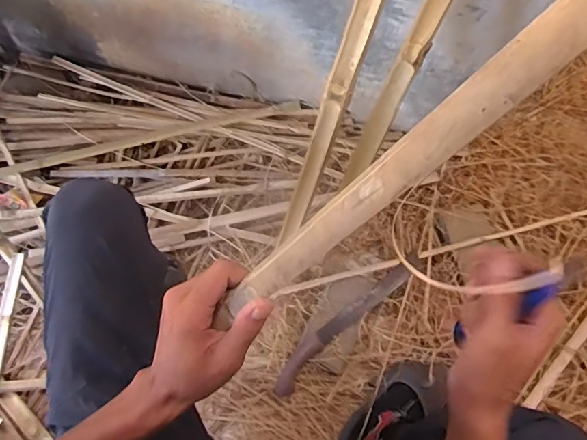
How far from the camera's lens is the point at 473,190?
3.527ft

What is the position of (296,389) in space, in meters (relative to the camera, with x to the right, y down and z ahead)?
(0.005, 0.334, 0.928)

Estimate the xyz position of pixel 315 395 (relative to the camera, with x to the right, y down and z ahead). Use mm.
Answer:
(42, 347, 932)

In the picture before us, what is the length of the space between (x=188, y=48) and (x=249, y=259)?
485mm

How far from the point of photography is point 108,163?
1.063 m

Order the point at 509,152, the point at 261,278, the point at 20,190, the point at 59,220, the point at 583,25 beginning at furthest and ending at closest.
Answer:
1. the point at 509,152
2. the point at 20,190
3. the point at 59,220
4. the point at 261,278
5. the point at 583,25

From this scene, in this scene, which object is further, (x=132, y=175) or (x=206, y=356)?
(x=132, y=175)

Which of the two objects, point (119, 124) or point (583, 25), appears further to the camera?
point (119, 124)

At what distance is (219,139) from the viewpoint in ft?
3.608

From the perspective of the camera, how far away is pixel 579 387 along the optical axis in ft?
3.008

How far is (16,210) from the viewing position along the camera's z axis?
3.186 ft

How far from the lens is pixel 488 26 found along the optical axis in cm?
80.3

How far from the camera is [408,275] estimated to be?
0.999 m

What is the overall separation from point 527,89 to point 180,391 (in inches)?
12.62

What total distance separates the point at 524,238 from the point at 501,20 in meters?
0.485

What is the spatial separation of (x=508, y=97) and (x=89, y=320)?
1.551 feet

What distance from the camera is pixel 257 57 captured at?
101.1cm

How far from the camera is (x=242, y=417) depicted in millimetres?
913

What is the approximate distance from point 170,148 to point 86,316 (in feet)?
2.133

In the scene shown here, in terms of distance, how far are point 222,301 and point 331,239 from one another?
4.76 inches

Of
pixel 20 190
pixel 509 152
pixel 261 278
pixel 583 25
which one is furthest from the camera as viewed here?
pixel 509 152

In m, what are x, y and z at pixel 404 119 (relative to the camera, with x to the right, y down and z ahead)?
(0.240, -0.217, 1.034)

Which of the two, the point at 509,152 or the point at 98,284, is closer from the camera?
the point at 98,284
